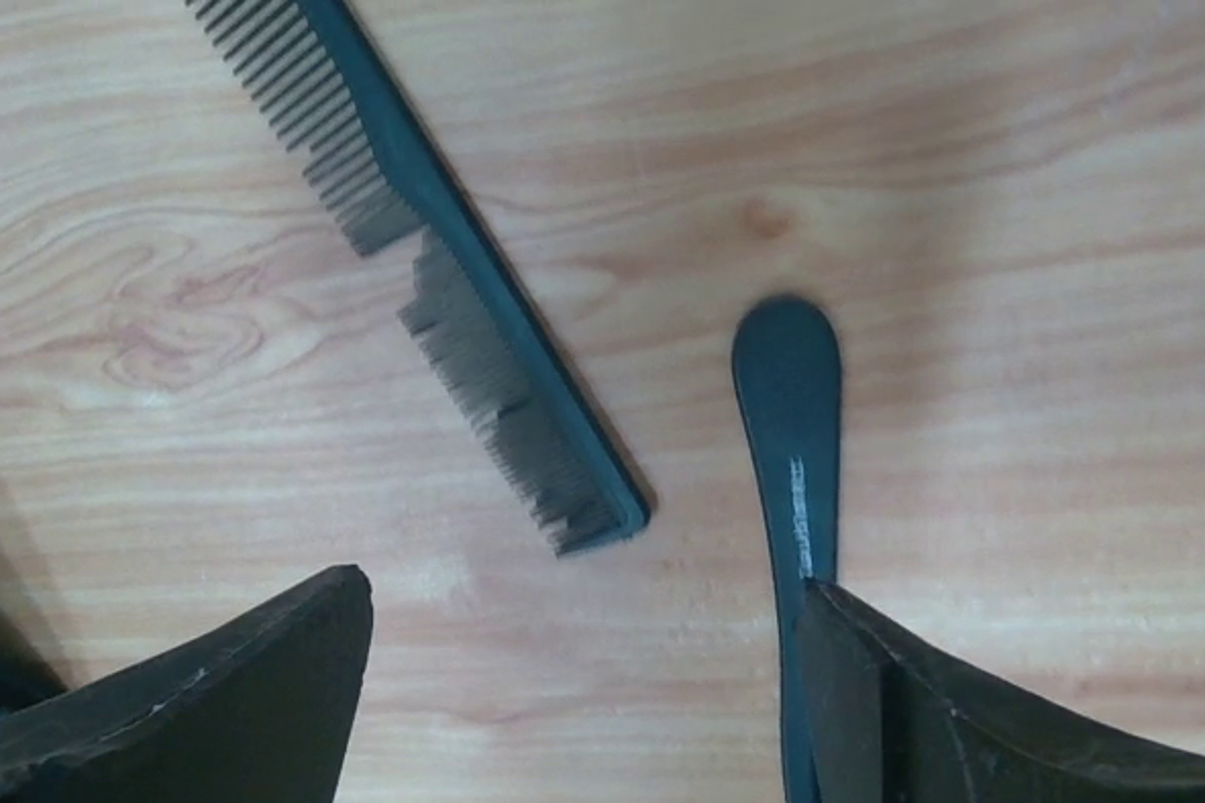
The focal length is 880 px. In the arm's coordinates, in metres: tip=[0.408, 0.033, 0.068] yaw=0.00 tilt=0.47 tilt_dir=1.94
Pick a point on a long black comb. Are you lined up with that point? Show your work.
Long black comb: pixel (294, 45)
Spot straight below the gripper: (629, 471)
Error right in the image ~ -0.064 m
Error up in the image ~ 0.086 m
Image right, in the arm's axes = (cos(yaw), sin(yaw)) = (cos(0.00), sin(0.00)) = (1.000, 0.000)
Image up, in the arm's axes = (-sin(yaw), cos(yaw)) = (0.000, 1.000)
Move = error right * image right + error up * image up = -0.064 * (1.000, 0.000) + 0.086 * (0.000, 1.000) = (-0.064, 0.086) m
Target = tip + move = (0.408, 0.033) + (-0.064, 0.086) = (0.344, 0.119) m
Distance to move = sqrt((-0.064)**2 + 0.086**2) = 0.107 m
Lined up (within 0.02 m)? 0.107 >= 0.02, so no
